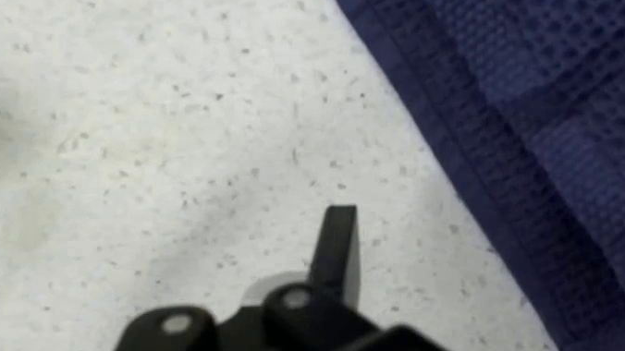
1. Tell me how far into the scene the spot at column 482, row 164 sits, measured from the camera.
The distance from the camera to the spot at column 482, row 164 is 18.9 centimeters.
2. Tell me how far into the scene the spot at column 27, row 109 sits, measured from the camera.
The distance from the camera to the spot at column 27, row 109 is 23.0 centimeters.
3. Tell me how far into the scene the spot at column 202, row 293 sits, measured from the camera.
The distance from the camera to the spot at column 202, row 293 is 23.6 centimeters.
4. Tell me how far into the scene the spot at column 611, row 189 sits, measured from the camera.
The distance from the camera to the spot at column 611, row 189 is 16.4 centimeters.
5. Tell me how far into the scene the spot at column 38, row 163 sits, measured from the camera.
The distance from the camera to the spot at column 38, row 163 is 23.7 centimeters.
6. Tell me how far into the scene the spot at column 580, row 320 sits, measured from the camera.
The distance from the camera to the spot at column 580, row 320 is 19.5 centimeters.
